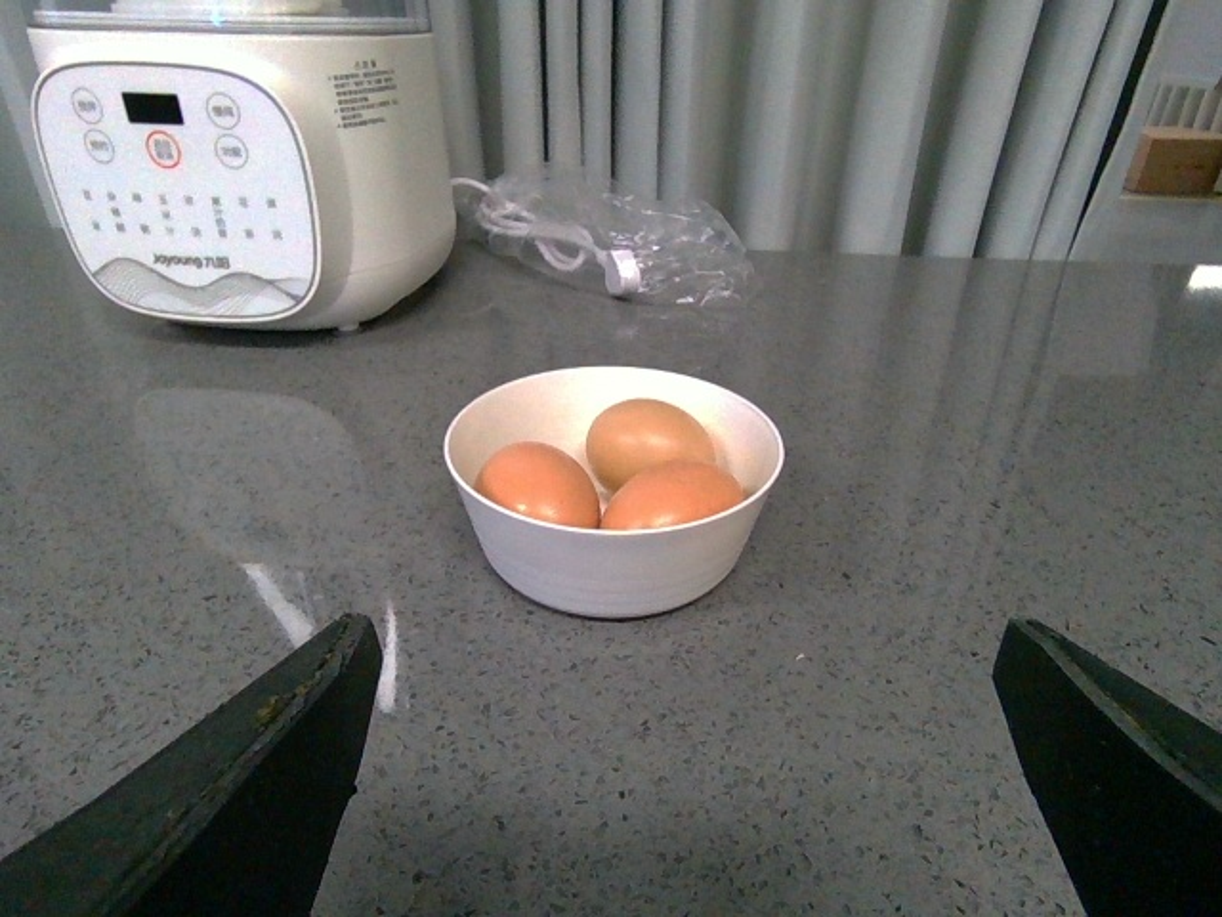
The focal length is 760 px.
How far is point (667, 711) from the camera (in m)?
0.224
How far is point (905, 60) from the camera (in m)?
0.589
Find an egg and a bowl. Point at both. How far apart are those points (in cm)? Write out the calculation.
Egg: pixel (531, 478), depth ≈ 25.5 cm
Bowl: pixel (579, 572), depth ≈ 23.5 cm
Difference in the image plane ≈ 3.3 cm
Depth difference = 25.5 - 23.5 = 2.0 cm
Distance = sqrt(difference in the image plane^2 + depth difference^2) = sqrt(3.3^2 + 2.0^2) = 3.9 cm
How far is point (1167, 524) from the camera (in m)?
0.314
